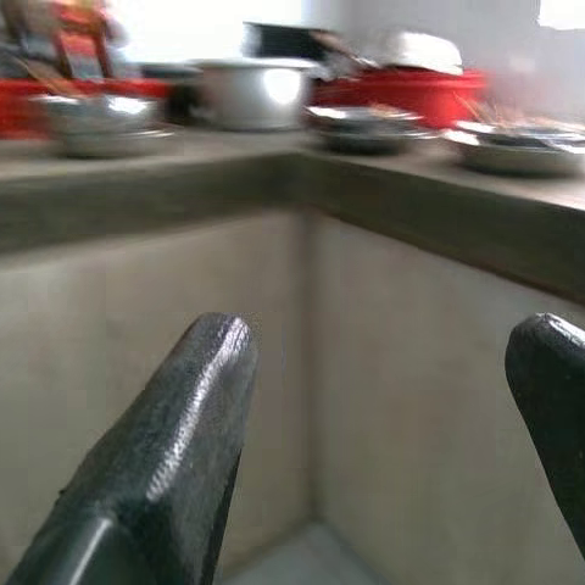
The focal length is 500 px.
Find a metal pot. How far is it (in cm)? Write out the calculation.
Position in the image: (251, 94)
Edge pixels: (205, 94), (307, 94)
Size in pixels = 307 − 205 = 102 px
Actual size ≈ 18.7 cm
Depth = focal length × actual size / size in pixels = 500 × 18.7 / 102 = 91.7 cm
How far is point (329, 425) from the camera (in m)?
0.874
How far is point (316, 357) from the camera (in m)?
0.851
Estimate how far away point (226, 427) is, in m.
0.076
